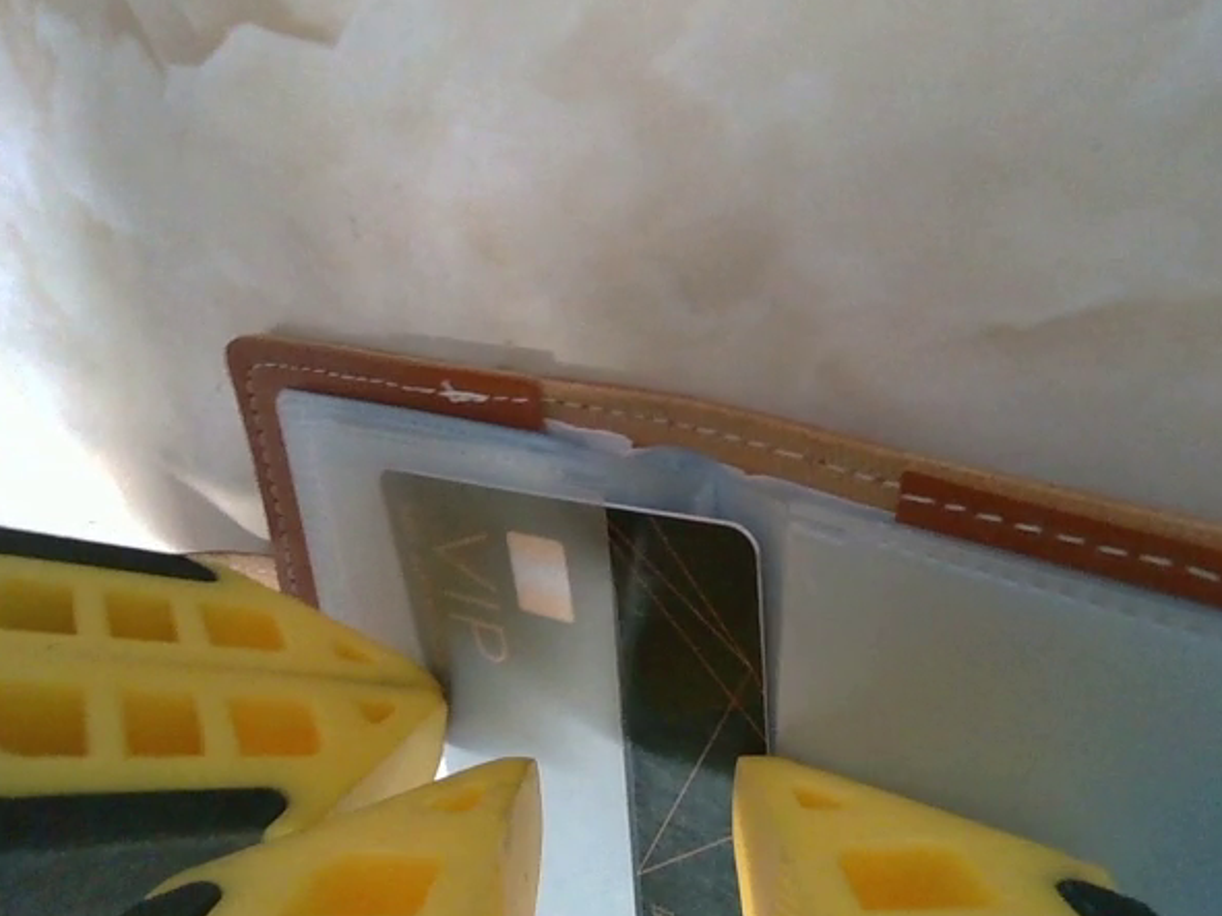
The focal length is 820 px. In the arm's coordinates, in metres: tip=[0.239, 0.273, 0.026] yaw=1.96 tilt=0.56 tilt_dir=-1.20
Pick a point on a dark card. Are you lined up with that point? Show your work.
Dark card: pixel (687, 648)
Spot straight below the gripper: (668, 760)
Error right in the image: about 0.001 m
Error up in the image: about 0.017 m
Image right, in the arm's axes = (cos(yaw), sin(yaw)) = (cos(1.96), sin(1.96)) = (-0.379, 0.925)
Image up, in the arm's axes = (-sin(yaw), cos(yaw)) = (-0.925, -0.379)
Move = error right * image right + error up * image up = 0.001 * (-0.379, 0.925) + 0.017 * (-0.925, -0.379) = (-0.016, -0.006) m
Goal = tip + move = (0.239, 0.273) + (-0.016, -0.006) = (0.223, 0.267) m
Distance to move = sqrt((-0.016)^2 + (-0.006)^2) = 0.017 m
Lined up (within 0.02 m)? 0.017 < 0.02, so yes
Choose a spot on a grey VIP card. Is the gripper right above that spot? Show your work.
Grey VIP card: pixel (501, 582)
Spot straight below the gripper: (668, 760)
Error right in the image: about -0.026 m
Error up in the image: about 0.016 m
Image right, in the arm's axes = (cos(yaw), sin(yaw)) = (cos(1.96), sin(1.96)) = (-0.379, 0.925)
Image up, in the arm's axes = (-sin(yaw), cos(yaw)) = (-0.925, -0.379)
Move = error right * image right + error up * image up = -0.026 * (-0.379, 0.925) + 0.016 * (-0.925, -0.379) = (-0.005, -0.030) m
Goal = tip + move = (0.239, 0.273) + (-0.005, -0.030) = (0.234, 0.243) m
Distance to move = sqrt((-0.005)^2 + (-0.030)^2) = 0.030 m
Lined up (within 0.02 m)? 0.030 >= 0.02, so no
